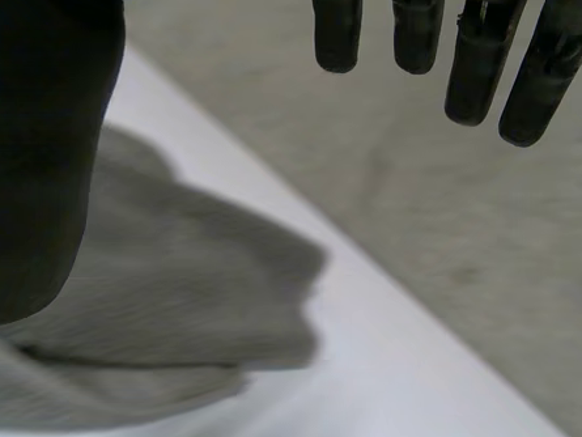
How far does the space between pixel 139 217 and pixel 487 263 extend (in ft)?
1.44

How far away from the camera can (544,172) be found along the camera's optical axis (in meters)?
0.59

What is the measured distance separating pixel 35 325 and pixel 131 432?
0.08m

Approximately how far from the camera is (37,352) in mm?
281

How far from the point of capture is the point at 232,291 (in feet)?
1.31

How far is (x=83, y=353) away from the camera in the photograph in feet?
0.97

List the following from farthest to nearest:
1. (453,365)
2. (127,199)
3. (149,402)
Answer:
(453,365), (127,199), (149,402)

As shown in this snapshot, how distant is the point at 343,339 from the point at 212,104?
47.7 centimetres

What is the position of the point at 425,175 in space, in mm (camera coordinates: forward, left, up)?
(666, -175, 55)

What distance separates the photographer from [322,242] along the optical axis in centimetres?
67.9

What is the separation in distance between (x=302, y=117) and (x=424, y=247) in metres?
0.26

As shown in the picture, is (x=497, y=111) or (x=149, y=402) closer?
(x=149, y=402)

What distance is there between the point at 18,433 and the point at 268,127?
588 mm

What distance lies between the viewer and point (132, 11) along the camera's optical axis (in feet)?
2.95

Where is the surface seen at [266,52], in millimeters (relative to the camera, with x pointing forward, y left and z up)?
(772, 35, 241)

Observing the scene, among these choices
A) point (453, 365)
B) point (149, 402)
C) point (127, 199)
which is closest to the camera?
point (149, 402)

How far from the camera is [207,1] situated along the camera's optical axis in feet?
2.68

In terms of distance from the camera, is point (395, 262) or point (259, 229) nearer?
point (259, 229)

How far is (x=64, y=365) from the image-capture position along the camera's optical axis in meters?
0.29

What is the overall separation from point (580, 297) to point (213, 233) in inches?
17.20

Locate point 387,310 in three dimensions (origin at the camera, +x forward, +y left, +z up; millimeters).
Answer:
(612, -117, -111)

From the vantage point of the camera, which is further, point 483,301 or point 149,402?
point 483,301

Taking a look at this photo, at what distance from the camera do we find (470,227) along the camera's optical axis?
0.64m
